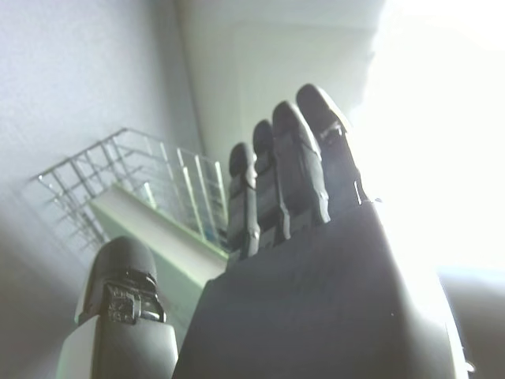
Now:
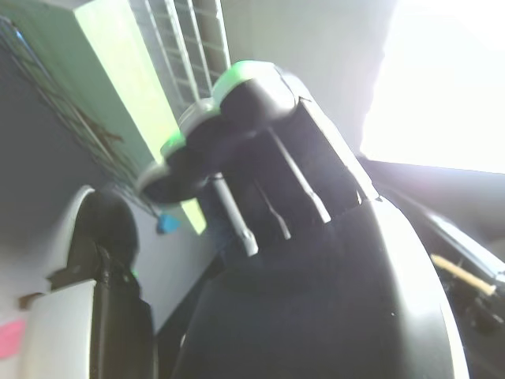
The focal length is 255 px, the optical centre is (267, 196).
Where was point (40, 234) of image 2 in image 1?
[58, 337]
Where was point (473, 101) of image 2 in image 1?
[418, 214]
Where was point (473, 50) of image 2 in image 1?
[411, 181]
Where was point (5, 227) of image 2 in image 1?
[32, 334]
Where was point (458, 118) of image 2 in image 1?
[409, 225]
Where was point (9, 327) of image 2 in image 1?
out of view
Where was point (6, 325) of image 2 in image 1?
out of view
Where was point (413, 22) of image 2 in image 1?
[363, 162]
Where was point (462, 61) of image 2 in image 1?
[404, 187]
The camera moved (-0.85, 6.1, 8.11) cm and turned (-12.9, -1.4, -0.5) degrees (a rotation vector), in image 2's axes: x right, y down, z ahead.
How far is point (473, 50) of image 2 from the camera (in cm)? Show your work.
Same point in image 1: (411, 181)
Lens distortion: too large to triangulate
Depth by eye: about 28.6 cm
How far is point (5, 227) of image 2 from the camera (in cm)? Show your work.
Same point in image 1: (32, 334)
Lens distortion: too large to triangulate
Depth by eye: about 25.4 cm
